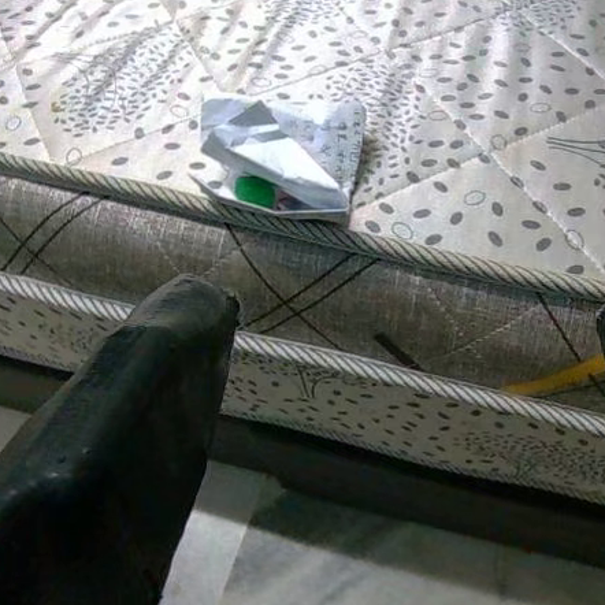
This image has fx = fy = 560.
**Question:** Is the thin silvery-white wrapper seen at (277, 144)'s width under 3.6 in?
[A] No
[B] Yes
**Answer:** [B]

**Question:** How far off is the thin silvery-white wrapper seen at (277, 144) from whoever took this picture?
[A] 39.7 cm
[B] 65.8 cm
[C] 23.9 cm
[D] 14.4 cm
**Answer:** [C]

